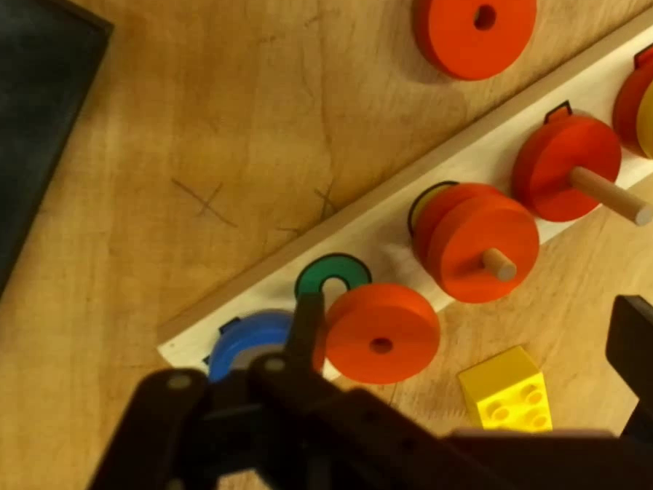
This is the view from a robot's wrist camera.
depth order the yellow brick at (509,393) vs pixel (450,258) - farther ... The yellow brick at (509,393).
camera proximity pixel (591,388) vs the wooden board at (382,243) ... The wooden board at (382,243).
pixel (129,431) depth value ... 10 cm.
d(the wooden board at (382,243), the yellow brick at (509,393)) ... 9 cm.
pixel (204,340) distance from viewpoint ... 18 cm.
